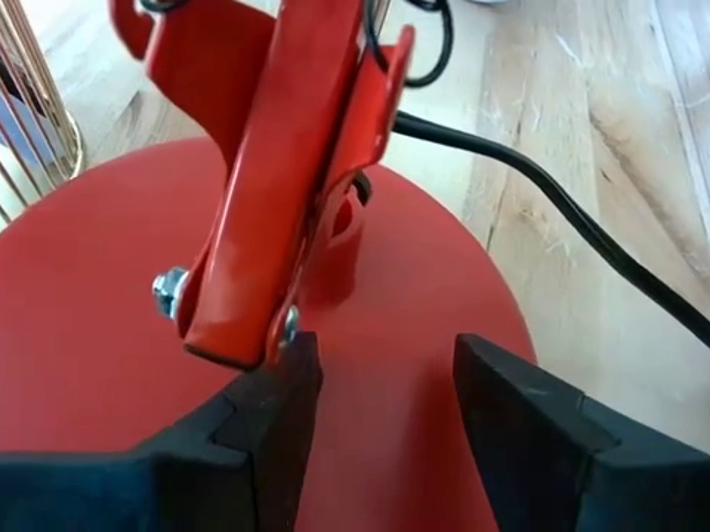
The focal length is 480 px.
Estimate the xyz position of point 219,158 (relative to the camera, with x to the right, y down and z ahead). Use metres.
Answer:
(-0.039, -0.031, 0.136)

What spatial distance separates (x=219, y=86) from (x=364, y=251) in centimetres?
6.8

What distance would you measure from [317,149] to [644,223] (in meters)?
0.224

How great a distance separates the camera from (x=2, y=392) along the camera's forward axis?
98 mm

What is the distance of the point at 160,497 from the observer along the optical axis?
0.034m

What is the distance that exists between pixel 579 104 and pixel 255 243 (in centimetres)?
26.4

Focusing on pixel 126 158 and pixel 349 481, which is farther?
pixel 126 158

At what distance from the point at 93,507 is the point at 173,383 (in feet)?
0.244

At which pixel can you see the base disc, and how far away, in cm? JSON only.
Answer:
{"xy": [400, 325], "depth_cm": 12.1}

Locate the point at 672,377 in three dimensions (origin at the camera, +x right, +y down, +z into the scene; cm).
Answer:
(13.0, 4.6, 19.7)

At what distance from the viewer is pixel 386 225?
13.4cm

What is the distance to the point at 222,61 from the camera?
2.66 inches

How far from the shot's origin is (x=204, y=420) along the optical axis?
0.064 m

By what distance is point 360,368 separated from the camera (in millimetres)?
114

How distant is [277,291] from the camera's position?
0.237 feet

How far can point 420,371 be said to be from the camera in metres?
0.116

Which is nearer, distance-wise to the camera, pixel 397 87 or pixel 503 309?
pixel 397 87
